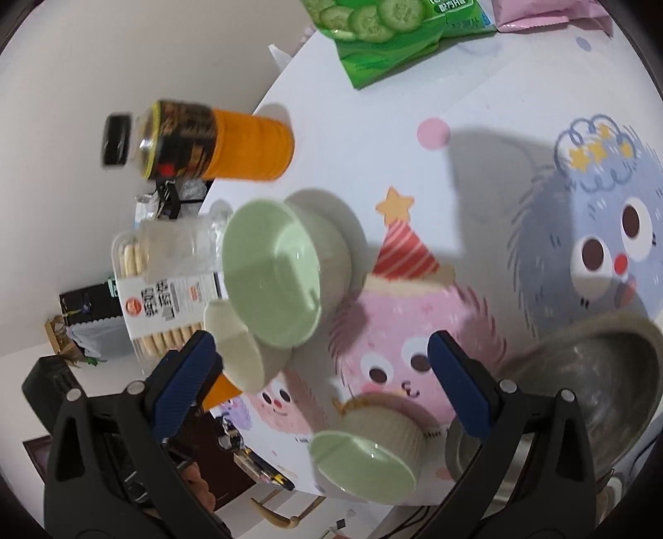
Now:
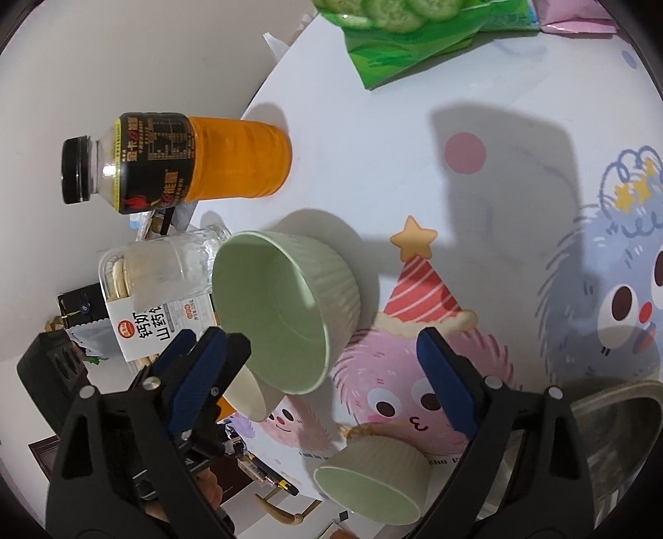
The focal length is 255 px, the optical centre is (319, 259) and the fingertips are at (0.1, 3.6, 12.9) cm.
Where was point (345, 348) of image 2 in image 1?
[339, 313]
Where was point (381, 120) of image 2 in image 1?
[366, 112]
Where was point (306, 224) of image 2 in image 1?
[305, 200]
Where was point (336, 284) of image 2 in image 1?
[331, 251]
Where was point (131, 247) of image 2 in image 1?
[145, 226]
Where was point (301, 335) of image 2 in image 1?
[299, 300]
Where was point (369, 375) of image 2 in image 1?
[361, 339]
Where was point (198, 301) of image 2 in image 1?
[204, 282]
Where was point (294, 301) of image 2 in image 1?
[294, 268]
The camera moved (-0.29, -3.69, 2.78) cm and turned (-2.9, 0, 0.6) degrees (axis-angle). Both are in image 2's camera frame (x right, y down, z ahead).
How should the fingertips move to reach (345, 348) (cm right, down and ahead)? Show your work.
In image 1: (339, 313)
Lens distortion: small
Corrected for the turn = (339, 313) rotated by (2.9, 0, -0.6) degrees = (339, 299)
Shift in y = 299 - 348 = -49 px
Pixels from centre = 299 - 259 = 40 px
Depth = (focal length * move down - pixels from centre * move ahead) / shift = (255 * (-3.69) - 40 * 2.78) / (-49) = (-940.95 - 111.2) / (-49) = -1052.15 / (-49) = 21.5 cm
Right of the camera: about 2.3 cm
Down from the camera: about 7.8 cm
From the fingertips = (right, down, depth) - fingertips = (2.3, 7.8, 21.5) - (0.1, 3.6, 12.9) = (2.2, 4.2, 8.6) cm
Between the fingers? no
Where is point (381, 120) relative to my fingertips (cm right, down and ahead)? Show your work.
In image 1: (366, 112)
Lens distortion: too large to triangulate
Depth: about 14.4 cm
Right of the camera: about 4.0 cm
Down from the camera: about -9.0 cm
From the fingertips = (right, down, depth) - fingertips = (4.0, -9.0, 14.4) - (0.1, 3.6, 12.9) = (3.9, -12.6, 1.5) cm
Between the fingers? no
